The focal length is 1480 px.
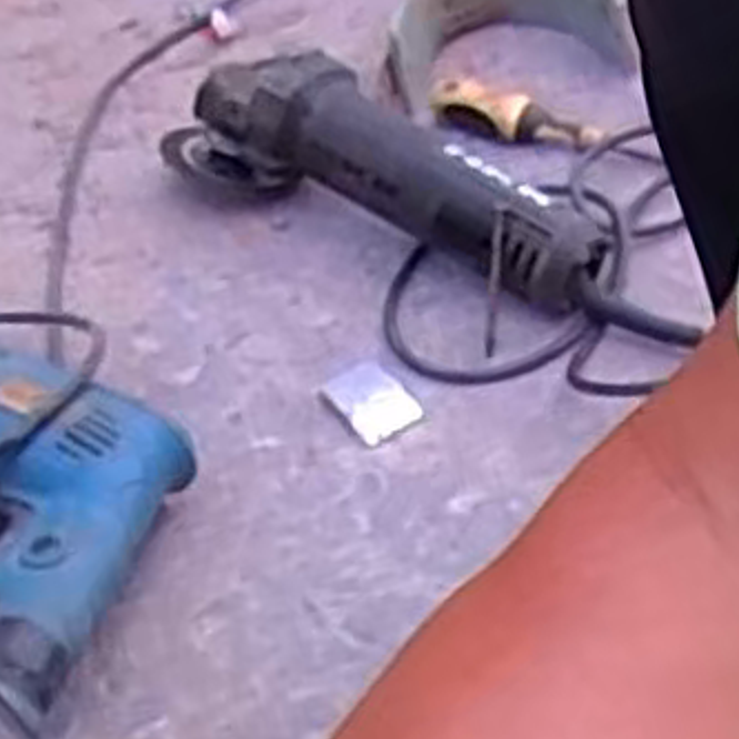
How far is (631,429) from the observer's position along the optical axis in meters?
0.353

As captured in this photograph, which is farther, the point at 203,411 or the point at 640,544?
the point at 203,411

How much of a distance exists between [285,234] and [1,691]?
0.363 metres

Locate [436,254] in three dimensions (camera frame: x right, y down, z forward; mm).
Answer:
(38, -65, 833)

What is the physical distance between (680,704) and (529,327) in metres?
0.478

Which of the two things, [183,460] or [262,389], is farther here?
[262,389]

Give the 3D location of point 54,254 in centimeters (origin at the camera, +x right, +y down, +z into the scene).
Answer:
(-19.3, -7.1, 91.3)

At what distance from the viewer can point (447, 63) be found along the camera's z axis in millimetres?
1003

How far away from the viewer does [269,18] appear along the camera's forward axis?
43.45 inches

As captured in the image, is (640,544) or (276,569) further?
(276,569)

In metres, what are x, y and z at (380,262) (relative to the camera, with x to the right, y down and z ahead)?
(0.007, -0.063, 0.871)

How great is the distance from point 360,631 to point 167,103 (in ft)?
1.555

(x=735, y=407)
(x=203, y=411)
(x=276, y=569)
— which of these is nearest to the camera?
(x=735, y=407)

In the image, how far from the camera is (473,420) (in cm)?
77.3

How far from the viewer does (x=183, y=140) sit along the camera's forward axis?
93.1cm

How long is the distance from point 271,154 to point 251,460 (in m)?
0.198

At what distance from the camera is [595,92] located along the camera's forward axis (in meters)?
0.975

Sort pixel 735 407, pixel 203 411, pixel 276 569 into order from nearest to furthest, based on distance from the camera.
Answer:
pixel 735 407, pixel 276 569, pixel 203 411

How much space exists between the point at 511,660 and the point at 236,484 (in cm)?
42.6

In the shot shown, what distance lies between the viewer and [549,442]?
75.4cm

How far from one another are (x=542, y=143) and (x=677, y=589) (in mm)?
619

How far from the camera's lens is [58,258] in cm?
91.1

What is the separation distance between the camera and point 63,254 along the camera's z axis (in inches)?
35.93
